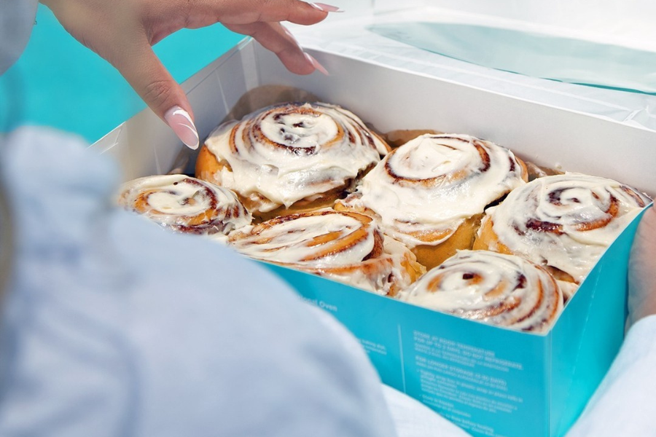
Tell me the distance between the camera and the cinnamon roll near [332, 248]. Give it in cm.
Approx. 51.0 centimetres
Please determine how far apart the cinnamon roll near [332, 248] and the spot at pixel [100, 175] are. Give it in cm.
Approx. 21.9 centimetres
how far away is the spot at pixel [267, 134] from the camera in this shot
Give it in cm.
Approx. 62.3 centimetres
